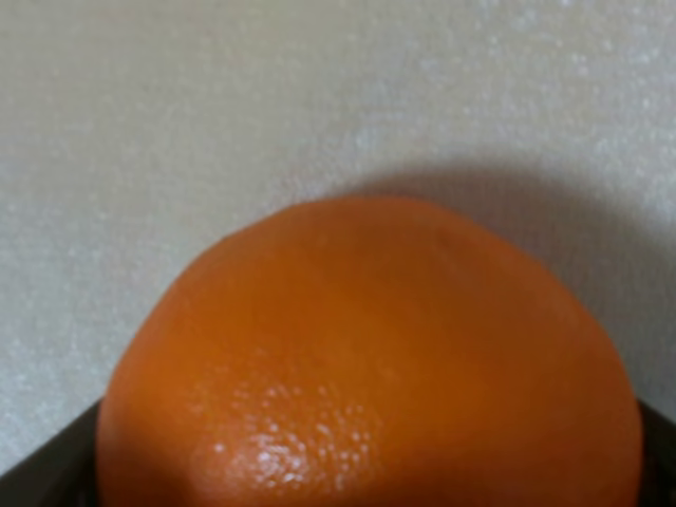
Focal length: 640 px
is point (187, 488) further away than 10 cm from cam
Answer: No
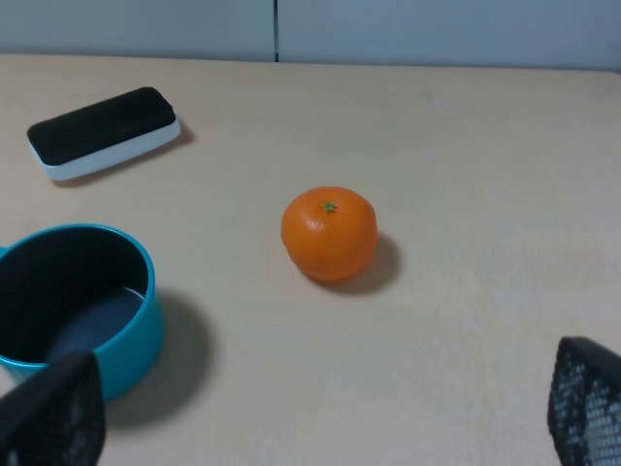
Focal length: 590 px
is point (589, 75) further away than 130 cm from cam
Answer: No
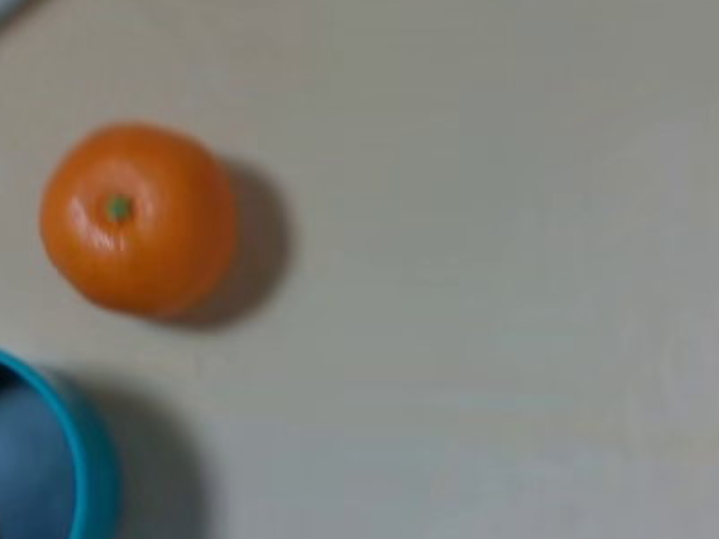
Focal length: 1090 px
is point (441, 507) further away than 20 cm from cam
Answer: Yes
